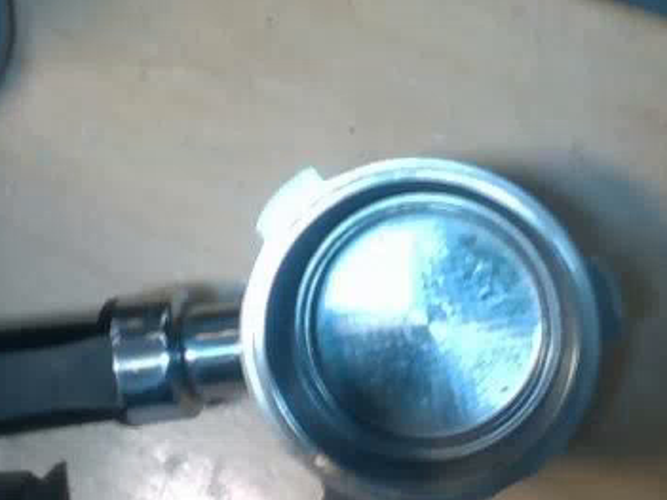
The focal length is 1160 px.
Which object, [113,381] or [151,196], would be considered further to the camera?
[151,196]

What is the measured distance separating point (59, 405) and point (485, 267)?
0.085 meters

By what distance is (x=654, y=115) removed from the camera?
0.223 meters

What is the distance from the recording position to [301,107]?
0.788 feet

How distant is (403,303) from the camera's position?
205 mm

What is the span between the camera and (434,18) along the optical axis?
0.235 metres

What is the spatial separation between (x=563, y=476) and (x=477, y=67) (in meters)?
0.082

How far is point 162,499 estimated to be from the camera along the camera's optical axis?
0.786ft

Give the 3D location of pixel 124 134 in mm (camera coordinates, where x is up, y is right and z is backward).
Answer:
(25, -44, -249)

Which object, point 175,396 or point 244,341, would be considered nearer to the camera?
point 244,341

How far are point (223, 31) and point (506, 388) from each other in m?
0.099

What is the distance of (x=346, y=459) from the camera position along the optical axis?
0.646 ft

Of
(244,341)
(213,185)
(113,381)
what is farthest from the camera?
(213,185)

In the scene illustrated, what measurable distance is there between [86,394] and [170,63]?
2.85 inches

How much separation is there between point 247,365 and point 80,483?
2.62 inches

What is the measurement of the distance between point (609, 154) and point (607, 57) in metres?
0.019

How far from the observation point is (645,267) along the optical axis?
0.723 feet

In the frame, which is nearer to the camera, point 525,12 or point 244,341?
point 244,341

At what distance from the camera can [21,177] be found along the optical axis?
0.254 metres

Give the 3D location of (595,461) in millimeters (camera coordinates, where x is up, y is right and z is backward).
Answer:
(-40, 50, -219)

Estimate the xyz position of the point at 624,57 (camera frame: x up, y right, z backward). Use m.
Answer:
(0.038, 0.057, -0.225)

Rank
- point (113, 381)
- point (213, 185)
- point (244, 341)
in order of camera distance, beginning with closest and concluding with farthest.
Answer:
1. point (244, 341)
2. point (113, 381)
3. point (213, 185)

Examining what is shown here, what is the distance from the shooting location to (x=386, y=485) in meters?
0.194
